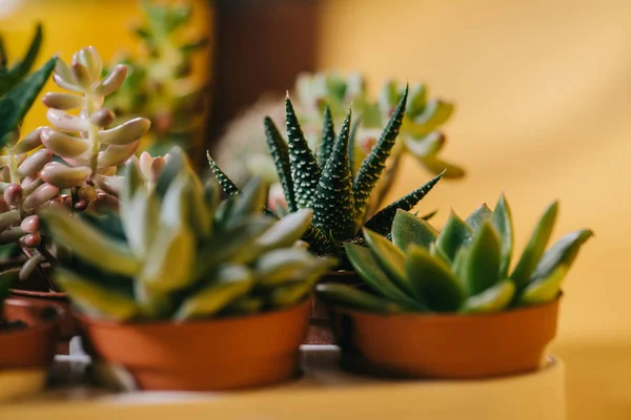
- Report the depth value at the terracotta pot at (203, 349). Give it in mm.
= 265
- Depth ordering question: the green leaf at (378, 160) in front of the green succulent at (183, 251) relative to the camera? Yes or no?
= no
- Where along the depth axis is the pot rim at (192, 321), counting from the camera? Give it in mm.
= 262
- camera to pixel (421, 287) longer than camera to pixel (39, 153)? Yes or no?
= no
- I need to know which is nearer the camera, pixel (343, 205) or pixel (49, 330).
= pixel (49, 330)
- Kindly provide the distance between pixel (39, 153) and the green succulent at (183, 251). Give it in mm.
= 104
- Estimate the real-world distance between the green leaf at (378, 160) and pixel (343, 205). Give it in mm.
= 23
